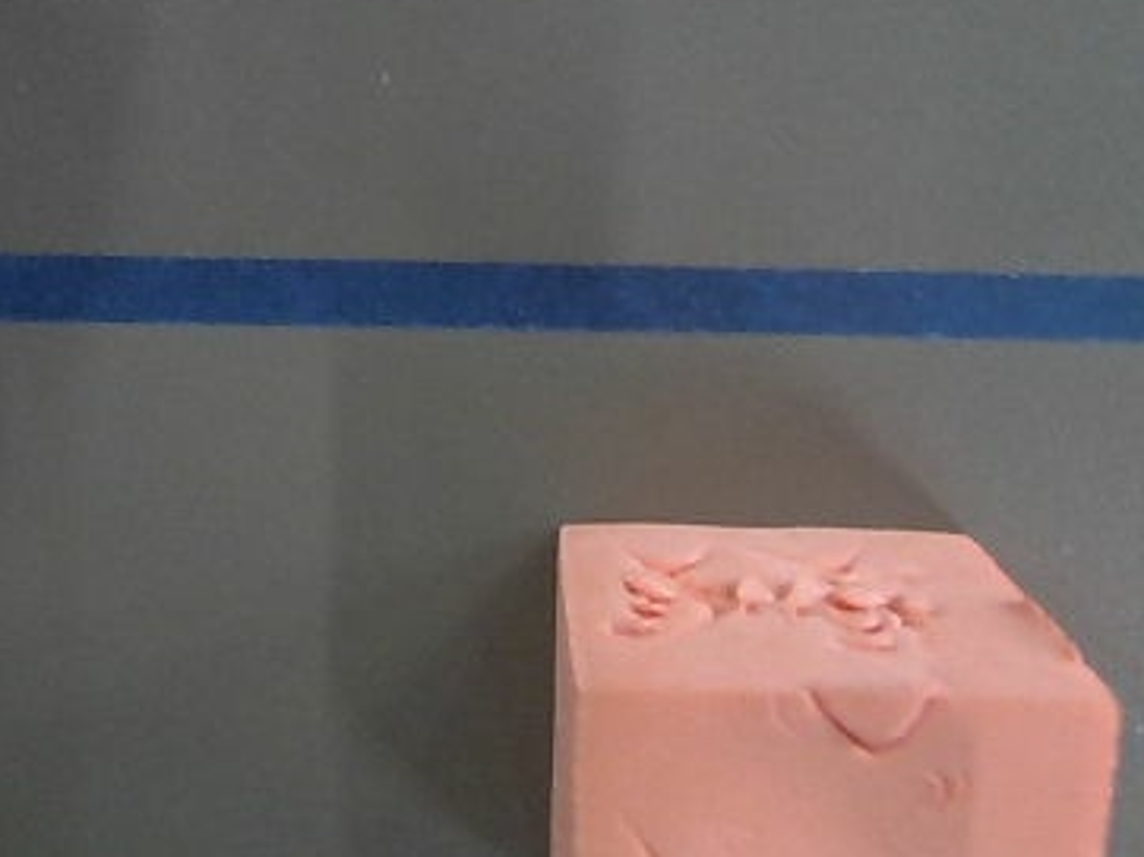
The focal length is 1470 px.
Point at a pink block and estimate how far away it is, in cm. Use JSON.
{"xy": [835, 747], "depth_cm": 15.9}
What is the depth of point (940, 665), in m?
0.167
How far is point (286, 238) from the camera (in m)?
0.210
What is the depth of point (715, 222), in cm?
21.3
